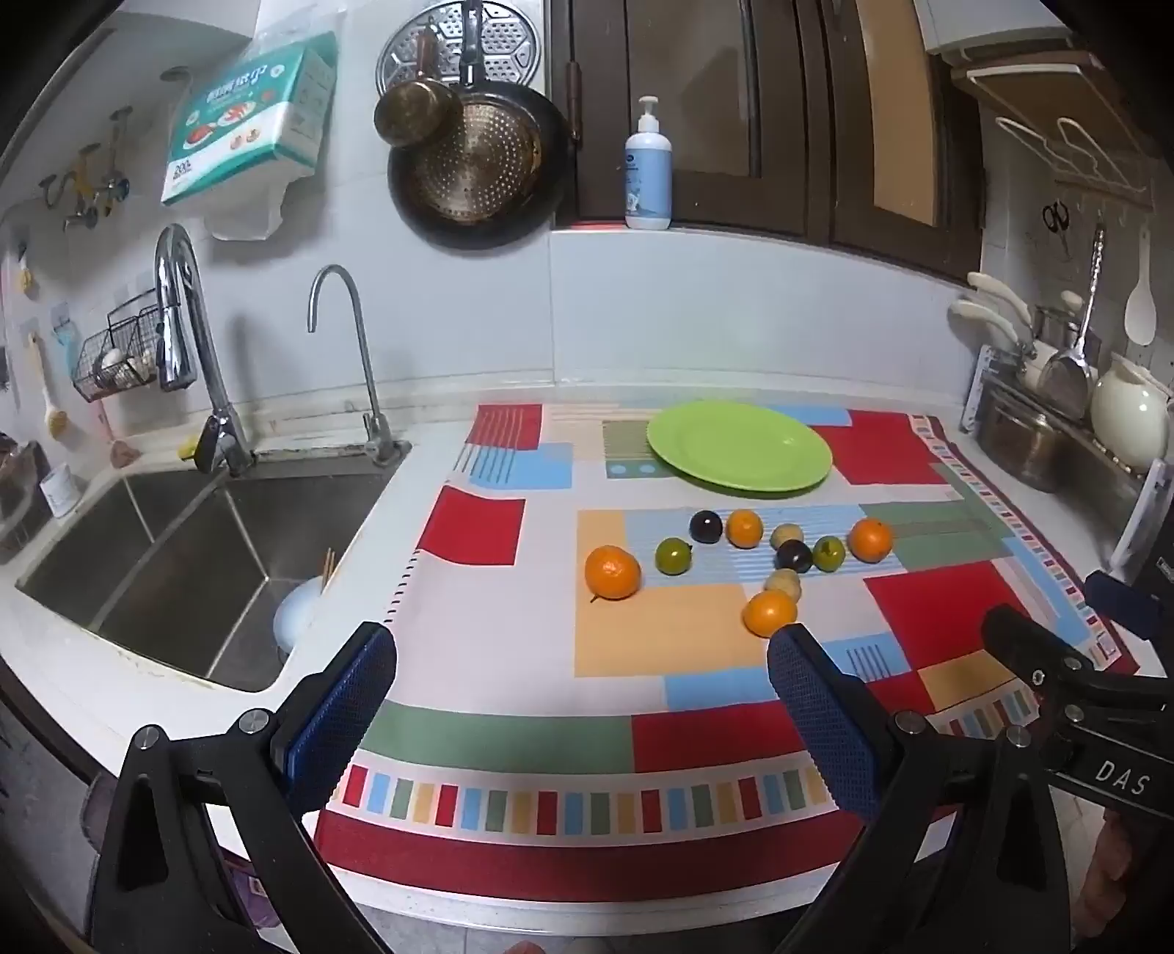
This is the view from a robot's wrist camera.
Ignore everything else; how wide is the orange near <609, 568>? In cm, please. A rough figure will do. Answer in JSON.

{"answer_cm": 4}

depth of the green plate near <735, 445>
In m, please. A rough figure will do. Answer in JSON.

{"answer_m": 0.51}

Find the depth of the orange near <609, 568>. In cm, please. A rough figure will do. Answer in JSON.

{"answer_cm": 30}

